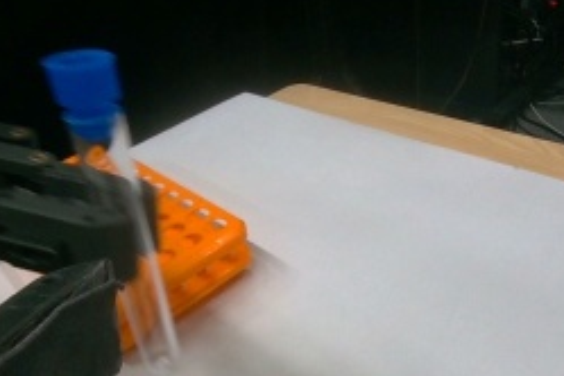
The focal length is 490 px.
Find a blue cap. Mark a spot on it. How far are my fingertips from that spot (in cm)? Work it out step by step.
Where the fingertips would meet: at (346, 279), depth ≈ 11.2 cm
Blue cap: at (82, 75), depth ≈ 13.0 cm
Ahead = object depth − fingertip depth = 13.0 − 11.2 = 1.8 cm
Right of the fingertips ≈ -6.9 cm
Down from the fingertips ≈ -5.3 cm
Straight-line distance = √(ahead² + right² + down²) = √(1.8² + (-6.9)² + (-5.3)²) = 8.9 cm
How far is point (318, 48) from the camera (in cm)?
167.0
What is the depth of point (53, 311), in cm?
6.8
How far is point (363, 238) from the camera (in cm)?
39.8
